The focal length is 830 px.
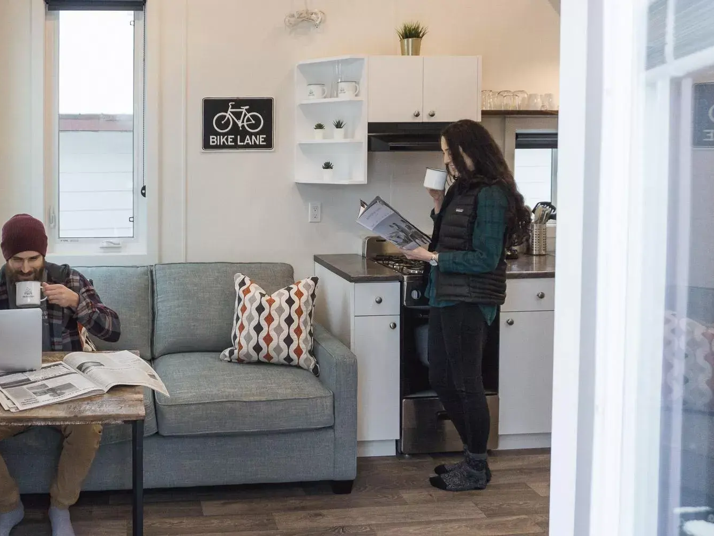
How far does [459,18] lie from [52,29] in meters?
2.08

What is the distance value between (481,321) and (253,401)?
962 millimetres

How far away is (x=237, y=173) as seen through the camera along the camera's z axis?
4326 mm

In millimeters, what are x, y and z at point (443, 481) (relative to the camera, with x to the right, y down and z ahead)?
(360, 890, 3488)

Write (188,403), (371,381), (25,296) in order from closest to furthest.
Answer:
1. (25,296)
2. (188,403)
3. (371,381)

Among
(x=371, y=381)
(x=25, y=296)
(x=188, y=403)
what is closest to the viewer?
(x=25, y=296)

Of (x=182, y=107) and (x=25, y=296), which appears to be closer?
(x=25, y=296)

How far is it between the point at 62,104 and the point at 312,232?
142 centimetres

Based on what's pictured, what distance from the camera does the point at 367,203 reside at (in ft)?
14.6

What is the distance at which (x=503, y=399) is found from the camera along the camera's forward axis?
12.9 feet

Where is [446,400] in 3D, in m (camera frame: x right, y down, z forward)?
(0.38, 0.56, 3.53)

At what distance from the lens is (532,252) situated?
4484 mm

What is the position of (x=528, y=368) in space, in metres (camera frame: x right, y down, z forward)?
(0.80, 0.47, 3.92)

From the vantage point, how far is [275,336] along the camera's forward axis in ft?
11.9

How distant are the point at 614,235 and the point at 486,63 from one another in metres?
3.69

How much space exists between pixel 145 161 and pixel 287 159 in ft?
2.37

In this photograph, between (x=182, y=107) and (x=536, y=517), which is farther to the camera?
(x=182, y=107)

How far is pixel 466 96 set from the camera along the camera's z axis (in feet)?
13.5

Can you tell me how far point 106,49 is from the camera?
4.23 metres

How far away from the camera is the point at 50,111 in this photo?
13.7 ft

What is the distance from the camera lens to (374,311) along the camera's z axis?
3742 millimetres

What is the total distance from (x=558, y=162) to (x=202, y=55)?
3500mm

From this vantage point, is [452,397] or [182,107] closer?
[452,397]
